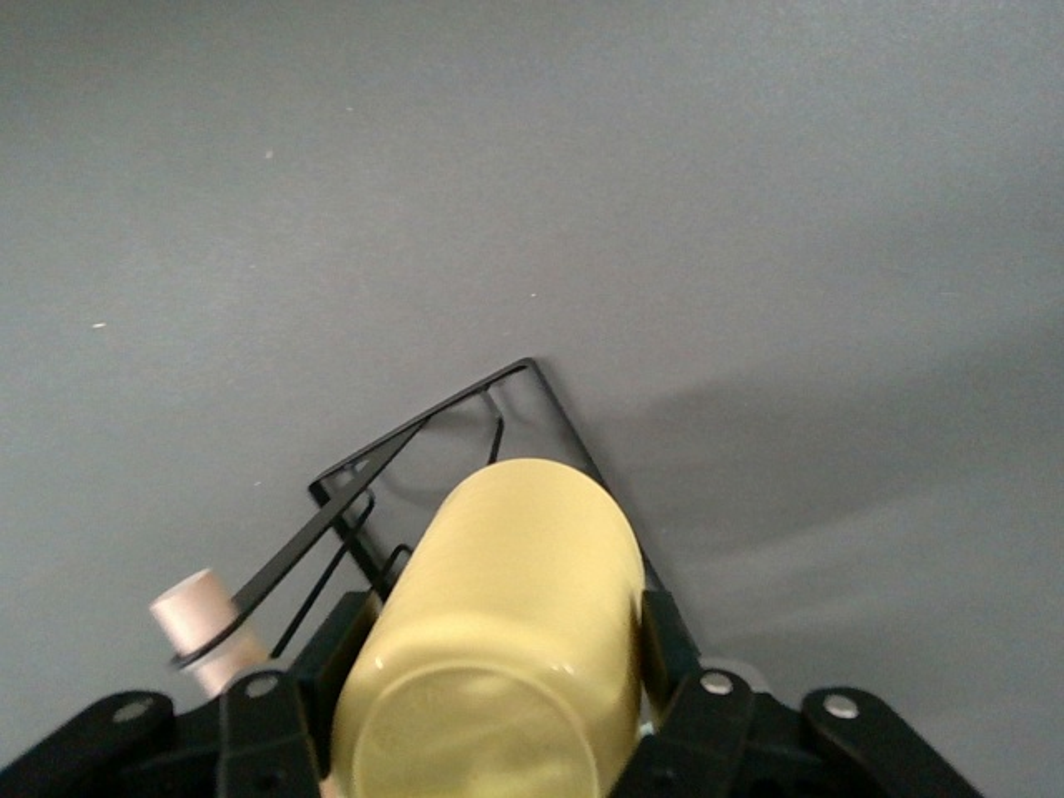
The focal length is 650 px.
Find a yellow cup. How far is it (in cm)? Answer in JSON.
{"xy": [492, 685], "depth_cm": 11.2}
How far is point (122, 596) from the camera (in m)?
0.364
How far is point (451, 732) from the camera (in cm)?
11.4
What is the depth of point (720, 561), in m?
0.322
